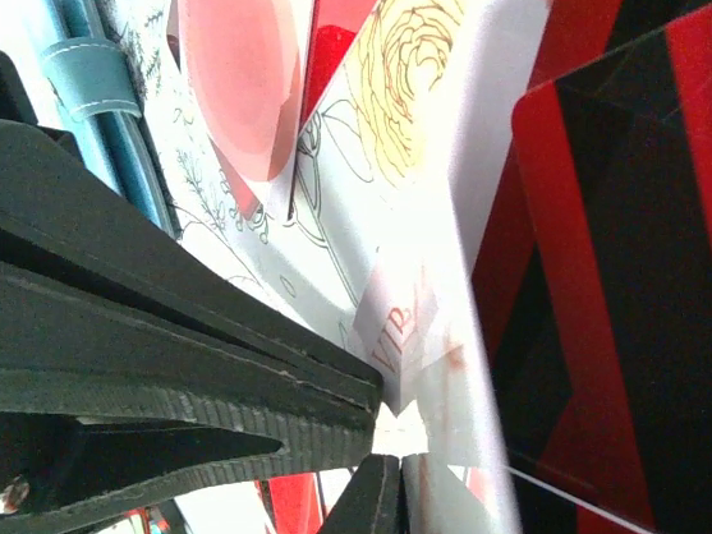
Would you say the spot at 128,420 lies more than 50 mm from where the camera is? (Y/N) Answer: Y
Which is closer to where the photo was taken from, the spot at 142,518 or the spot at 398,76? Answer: the spot at 398,76
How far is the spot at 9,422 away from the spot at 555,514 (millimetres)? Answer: 88 mm
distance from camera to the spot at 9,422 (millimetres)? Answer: 95 mm
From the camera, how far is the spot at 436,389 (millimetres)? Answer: 81 mm
